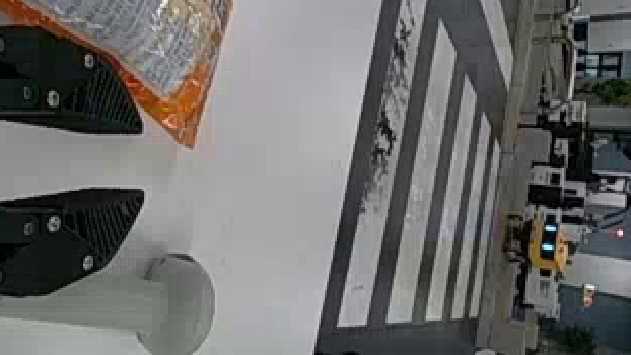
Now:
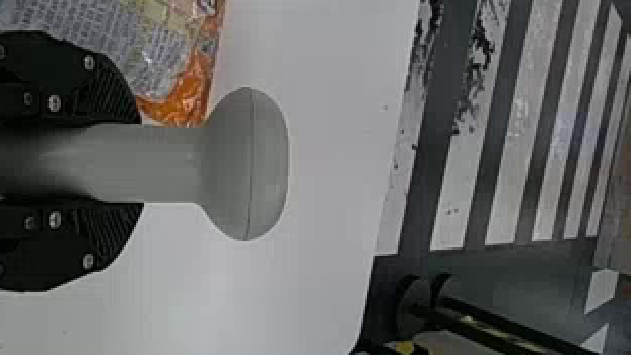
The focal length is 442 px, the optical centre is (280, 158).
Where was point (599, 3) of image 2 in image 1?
[474, 108]
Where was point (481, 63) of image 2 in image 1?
[385, 149]
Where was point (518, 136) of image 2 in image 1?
[414, 219]
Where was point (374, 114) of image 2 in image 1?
[329, 168]
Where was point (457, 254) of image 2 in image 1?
[361, 332]
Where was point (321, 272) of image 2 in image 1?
[277, 322]
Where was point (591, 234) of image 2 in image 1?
[473, 315]
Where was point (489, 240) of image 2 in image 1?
[390, 318]
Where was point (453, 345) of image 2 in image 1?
out of view
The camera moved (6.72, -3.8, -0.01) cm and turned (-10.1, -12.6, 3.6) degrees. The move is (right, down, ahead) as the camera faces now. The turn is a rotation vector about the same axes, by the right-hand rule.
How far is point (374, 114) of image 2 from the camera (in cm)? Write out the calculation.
In image 1: (329, 168)
Lens distortion: small
With the camera's turn undone = (329, 168) rotated by (10.1, 12.6, -3.6) degrees = (431, 81)
Shift in x = 431 - 374 = 57 px
Pixels from centre = 431 - 280 = 151 px
Depth = (focal length · move right - pixels from centre · move ahead) / shift = (442 · 6.72 - 151 · (-0.01)) / 57 = (2970.24 - (-1.51)) / 57 = 2971.75 / 57 = 52.1 cm
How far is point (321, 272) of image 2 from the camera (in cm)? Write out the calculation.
In image 1: (277, 322)
Lens distortion: small
With the camera's turn undone = (277, 322) rotated by (10.1, 12.6, -3.6) degrees = (381, 237)
Shift in x = 381 - 321 = 60 px
Pixels from centre = 381 - 280 = 101 px
Depth = (focal length · move right - pixels from centre · move ahead) / shift = (442 · 6.72 - 101 · (-0.01)) / 60 = (2970.24 - (-1.01)) / 60 = 2971.25 / 60 = 49.5 cm
